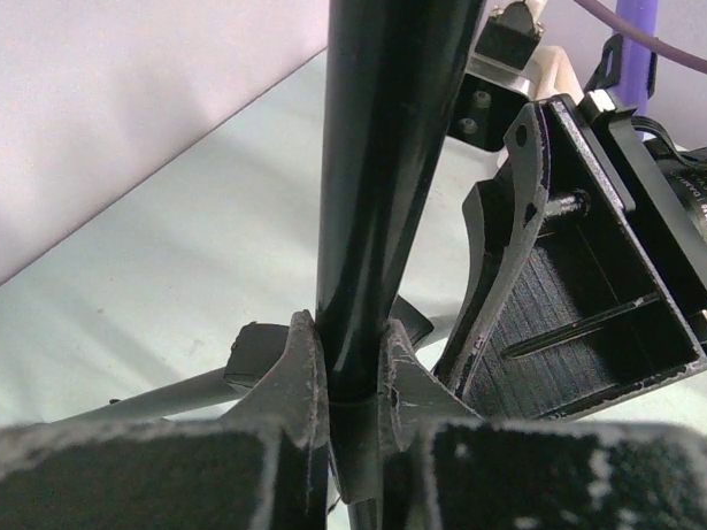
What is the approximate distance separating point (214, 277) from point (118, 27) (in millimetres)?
224

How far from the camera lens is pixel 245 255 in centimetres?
48.0

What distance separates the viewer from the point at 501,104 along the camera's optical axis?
209 millimetres

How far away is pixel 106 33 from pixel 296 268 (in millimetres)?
251

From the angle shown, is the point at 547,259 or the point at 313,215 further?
the point at 313,215

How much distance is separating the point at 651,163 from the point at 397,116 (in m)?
0.134

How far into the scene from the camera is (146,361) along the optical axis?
0.413m

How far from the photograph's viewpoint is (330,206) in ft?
0.281

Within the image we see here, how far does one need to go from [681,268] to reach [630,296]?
0.017m

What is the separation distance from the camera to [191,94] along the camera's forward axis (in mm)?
518

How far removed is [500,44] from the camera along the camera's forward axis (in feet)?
0.662

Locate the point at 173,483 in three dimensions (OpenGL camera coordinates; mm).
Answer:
(-12, -14, -32)

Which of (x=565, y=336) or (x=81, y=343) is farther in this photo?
(x=81, y=343)

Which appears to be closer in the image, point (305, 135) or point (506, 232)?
point (506, 232)

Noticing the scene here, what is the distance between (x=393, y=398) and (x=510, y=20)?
0.590ft

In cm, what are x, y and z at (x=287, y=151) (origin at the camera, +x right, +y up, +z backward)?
(-7.4, 12.9, -56.3)

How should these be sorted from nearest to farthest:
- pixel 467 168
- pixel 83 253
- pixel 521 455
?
pixel 521 455, pixel 83 253, pixel 467 168

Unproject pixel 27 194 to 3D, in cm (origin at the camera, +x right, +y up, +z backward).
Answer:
(-27.5, 5.9, -42.0)

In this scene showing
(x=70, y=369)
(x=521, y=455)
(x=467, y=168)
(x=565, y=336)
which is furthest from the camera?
(x=467, y=168)

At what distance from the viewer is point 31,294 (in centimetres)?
43.6

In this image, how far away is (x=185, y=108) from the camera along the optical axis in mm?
522

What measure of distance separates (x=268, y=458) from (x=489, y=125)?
0.210 m

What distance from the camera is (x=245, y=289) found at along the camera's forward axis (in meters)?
0.459
